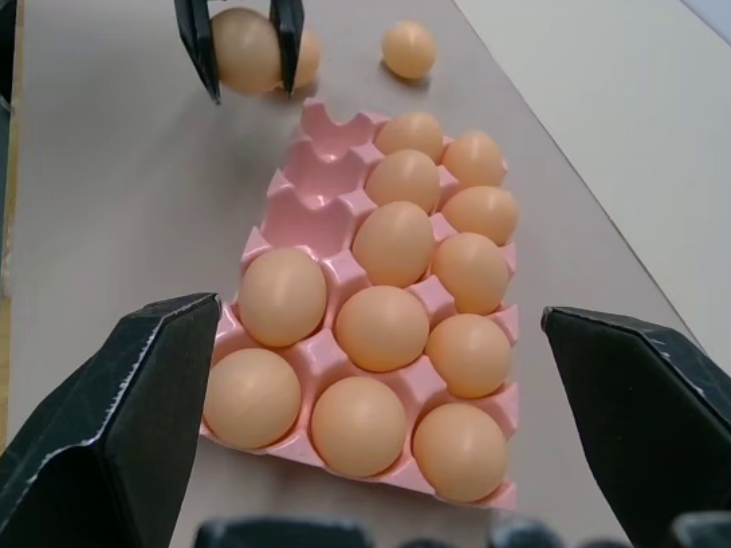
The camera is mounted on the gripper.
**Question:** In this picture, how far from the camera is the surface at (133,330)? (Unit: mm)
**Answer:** 71 millimeters

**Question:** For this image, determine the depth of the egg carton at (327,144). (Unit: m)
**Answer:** 0.343 meters

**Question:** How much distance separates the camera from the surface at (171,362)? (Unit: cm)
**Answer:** 7.4 centimeters

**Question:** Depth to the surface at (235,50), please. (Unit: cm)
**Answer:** 28.4 centimeters

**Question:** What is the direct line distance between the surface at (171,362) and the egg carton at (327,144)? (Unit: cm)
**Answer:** 28.6 centimeters

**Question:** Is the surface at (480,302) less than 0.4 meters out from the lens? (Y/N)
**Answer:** Y

